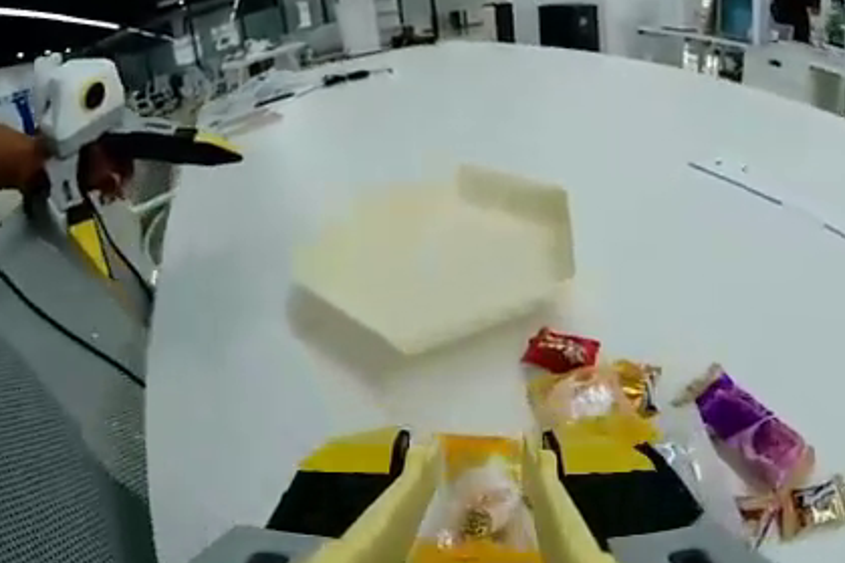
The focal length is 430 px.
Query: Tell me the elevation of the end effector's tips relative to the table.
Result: about 2.8 in
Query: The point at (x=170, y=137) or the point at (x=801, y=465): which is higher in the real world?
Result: the point at (x=170, y=137)
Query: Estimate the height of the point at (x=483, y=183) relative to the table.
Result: about 1.0 in
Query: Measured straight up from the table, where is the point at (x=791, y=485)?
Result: about 0.7 in
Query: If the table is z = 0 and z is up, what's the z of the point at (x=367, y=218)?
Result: about 0.7 in
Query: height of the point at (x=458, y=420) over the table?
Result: about 0.0 in
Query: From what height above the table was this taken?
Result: about 7.4 in
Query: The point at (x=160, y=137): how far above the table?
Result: about 5.3 in
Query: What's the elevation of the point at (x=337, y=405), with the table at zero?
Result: about 0.0 in
